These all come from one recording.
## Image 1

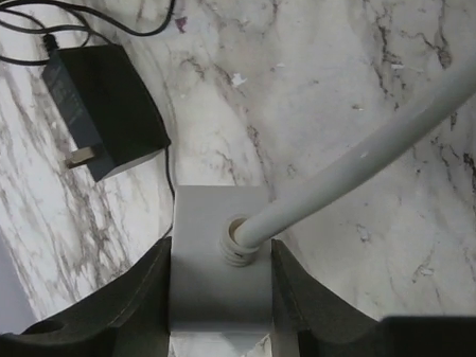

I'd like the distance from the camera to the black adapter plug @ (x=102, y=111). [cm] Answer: 23.7
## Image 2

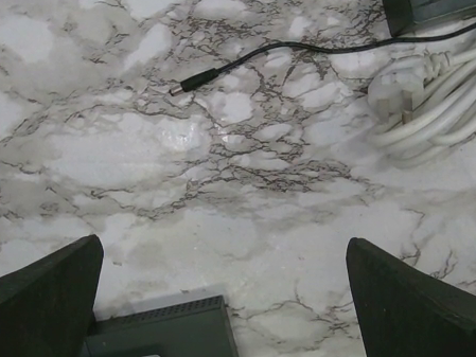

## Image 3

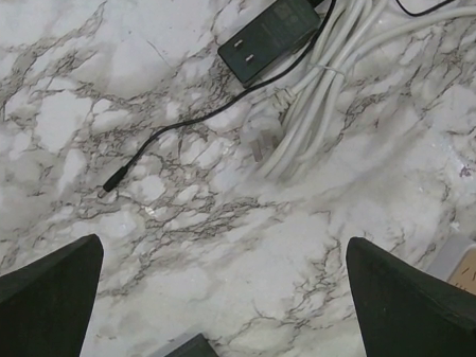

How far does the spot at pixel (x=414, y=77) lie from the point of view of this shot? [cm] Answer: 34.4
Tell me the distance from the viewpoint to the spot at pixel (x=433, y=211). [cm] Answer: 35.2
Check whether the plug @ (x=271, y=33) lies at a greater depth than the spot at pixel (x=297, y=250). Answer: no
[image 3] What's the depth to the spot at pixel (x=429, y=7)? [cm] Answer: 33.9
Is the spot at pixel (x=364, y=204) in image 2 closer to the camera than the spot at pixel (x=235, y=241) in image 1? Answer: no
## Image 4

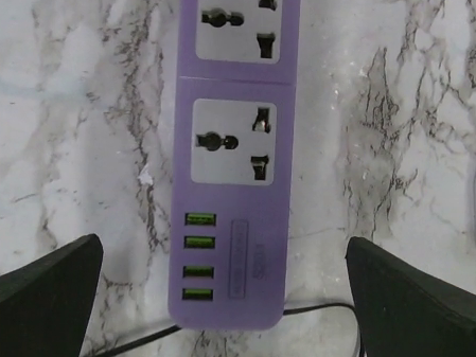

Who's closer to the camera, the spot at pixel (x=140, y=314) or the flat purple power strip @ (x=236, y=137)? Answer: flat purple power strip @ (x=236, y=137)
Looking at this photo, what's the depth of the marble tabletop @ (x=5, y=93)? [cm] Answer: 19.2
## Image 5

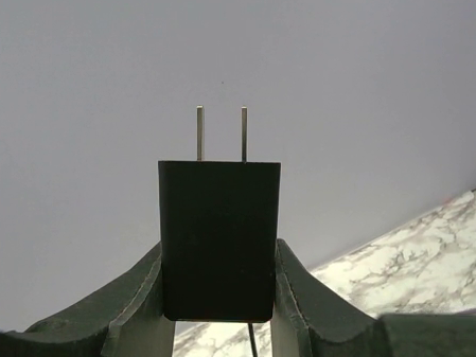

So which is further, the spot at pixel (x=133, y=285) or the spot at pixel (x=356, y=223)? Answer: spot at pixel (x=356, y=223)
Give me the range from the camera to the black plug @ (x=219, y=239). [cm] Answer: 11.0
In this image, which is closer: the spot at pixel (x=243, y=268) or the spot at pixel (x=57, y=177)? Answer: spot at pixel (x=243, y=268)
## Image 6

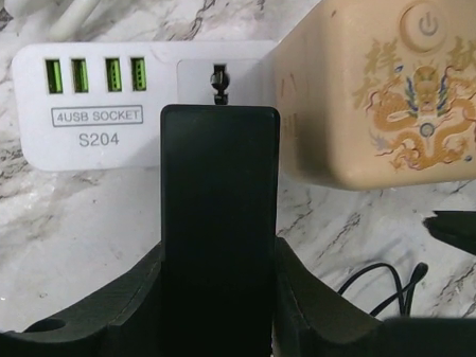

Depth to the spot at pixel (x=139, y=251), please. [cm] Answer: 20.4
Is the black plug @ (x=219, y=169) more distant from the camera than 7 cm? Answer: yes
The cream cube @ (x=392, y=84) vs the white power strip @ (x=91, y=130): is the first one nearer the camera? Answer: yes
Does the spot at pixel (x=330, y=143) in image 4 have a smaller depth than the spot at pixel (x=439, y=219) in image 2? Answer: yes
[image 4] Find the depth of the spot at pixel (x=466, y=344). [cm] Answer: 6.9
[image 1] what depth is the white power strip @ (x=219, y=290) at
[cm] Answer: 12.2
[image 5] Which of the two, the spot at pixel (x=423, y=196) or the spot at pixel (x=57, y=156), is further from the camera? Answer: spot at pixel (x=423, y=196)
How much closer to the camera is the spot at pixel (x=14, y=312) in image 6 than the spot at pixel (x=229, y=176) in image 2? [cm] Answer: 10.0
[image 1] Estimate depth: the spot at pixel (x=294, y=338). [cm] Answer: 7.0
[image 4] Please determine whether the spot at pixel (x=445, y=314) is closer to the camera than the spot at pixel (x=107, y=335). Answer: yes
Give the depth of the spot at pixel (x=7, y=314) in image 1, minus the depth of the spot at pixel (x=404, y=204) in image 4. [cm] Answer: 44.7
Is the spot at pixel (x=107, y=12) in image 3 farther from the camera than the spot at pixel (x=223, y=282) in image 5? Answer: yes
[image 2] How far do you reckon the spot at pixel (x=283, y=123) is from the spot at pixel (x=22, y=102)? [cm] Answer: 18.7
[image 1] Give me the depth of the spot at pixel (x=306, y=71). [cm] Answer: 18.1
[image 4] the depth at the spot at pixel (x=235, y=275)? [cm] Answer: 17.2
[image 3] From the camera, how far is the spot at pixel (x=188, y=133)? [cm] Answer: 35.8
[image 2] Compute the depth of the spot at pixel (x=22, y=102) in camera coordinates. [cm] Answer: 29.9
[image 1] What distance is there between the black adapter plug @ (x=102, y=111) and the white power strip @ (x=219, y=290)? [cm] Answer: 15.3
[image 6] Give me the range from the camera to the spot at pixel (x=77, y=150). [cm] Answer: 16.3
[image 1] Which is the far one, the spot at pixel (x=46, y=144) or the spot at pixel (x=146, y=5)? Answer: spot at pixel (x=46, y=144)
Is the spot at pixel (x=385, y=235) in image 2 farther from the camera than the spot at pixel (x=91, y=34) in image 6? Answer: yes
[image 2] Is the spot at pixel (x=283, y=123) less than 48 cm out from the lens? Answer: yes
